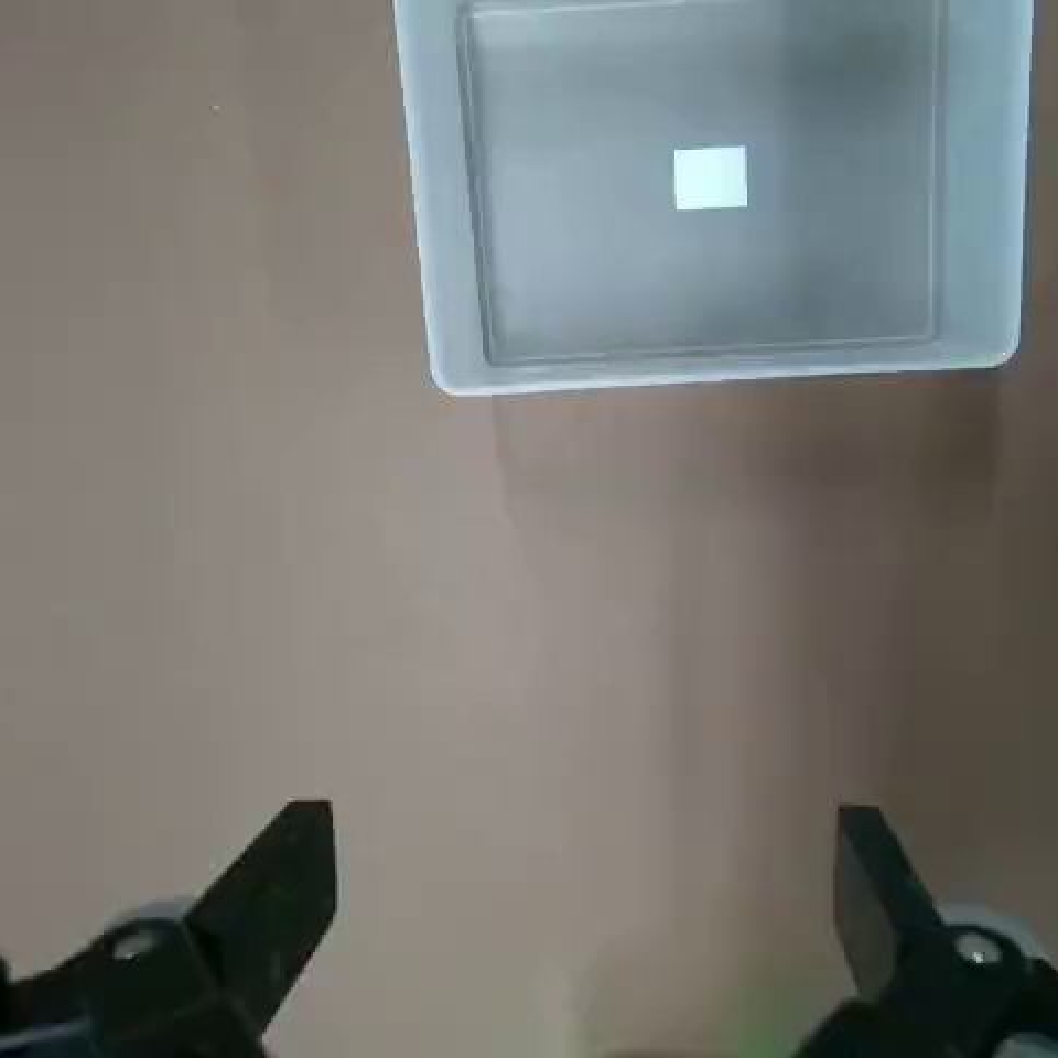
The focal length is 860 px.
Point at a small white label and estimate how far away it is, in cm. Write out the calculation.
Location: (708, 175)
Opposite edges: (674, 180), (745, 177)
Size in the image = sqrt((745 - 674)^2 + (180 - 177)^2) = 71 px
Actual size: about 4.5 cm
Distance from the camera = focal length * actual size / size in the image = 860 * 4.5 / 71 = 54.5 cm
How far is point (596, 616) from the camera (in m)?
0.598
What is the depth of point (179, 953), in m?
0.096
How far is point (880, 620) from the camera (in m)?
0.596
